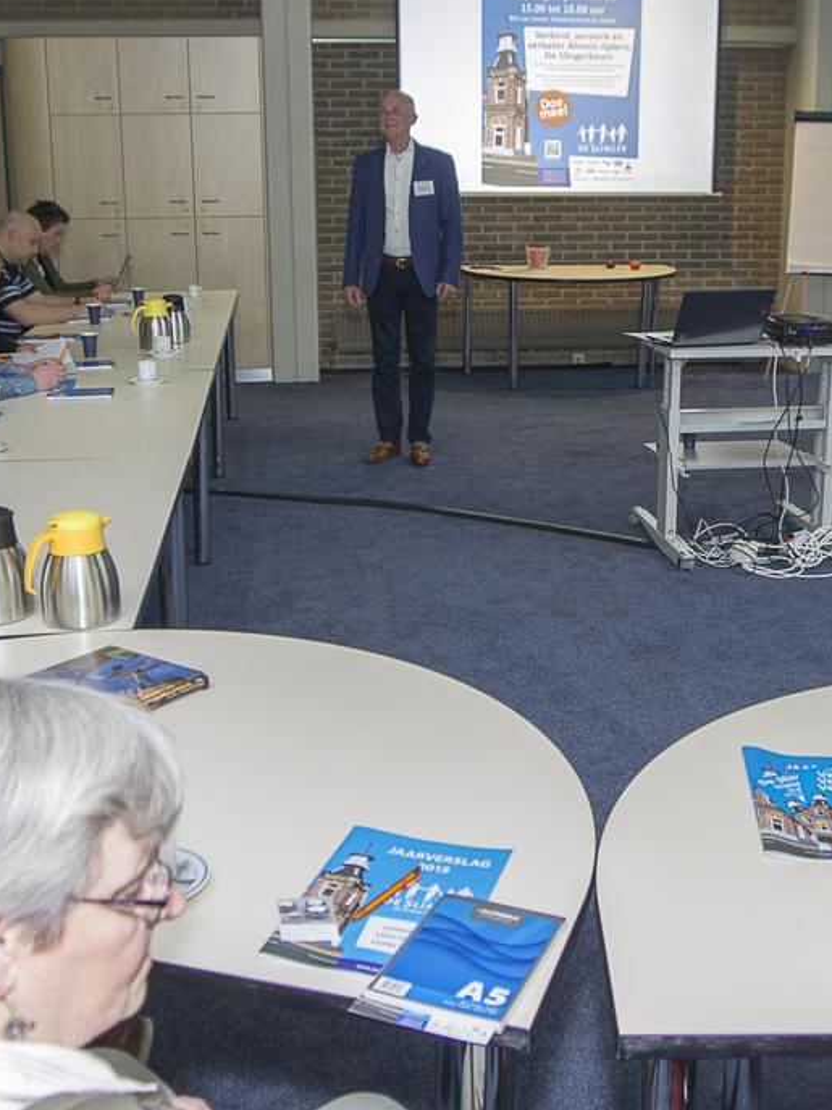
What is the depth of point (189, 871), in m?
1.67
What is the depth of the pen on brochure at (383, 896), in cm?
164.5
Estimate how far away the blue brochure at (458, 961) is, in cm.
148.5
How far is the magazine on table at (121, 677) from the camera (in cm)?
223.8
